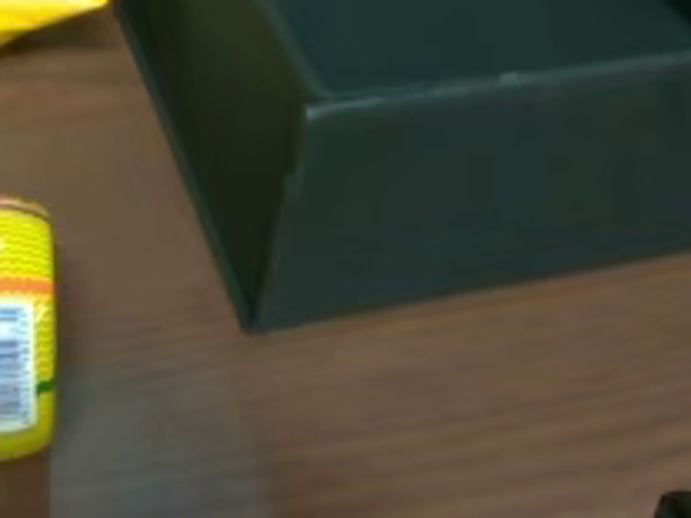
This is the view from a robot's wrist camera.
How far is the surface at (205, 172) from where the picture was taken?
Looks like 29.2 centimeters.
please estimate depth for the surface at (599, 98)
26.0 centimeters or so.
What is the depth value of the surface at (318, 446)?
Roughly 26.5 centimeters.
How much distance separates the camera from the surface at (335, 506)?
Roughly 25.6 centimeters from the viewpoint.
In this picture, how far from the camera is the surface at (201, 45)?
27.8 centimeters from the camera.
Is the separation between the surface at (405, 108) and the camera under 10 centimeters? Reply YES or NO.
NO.
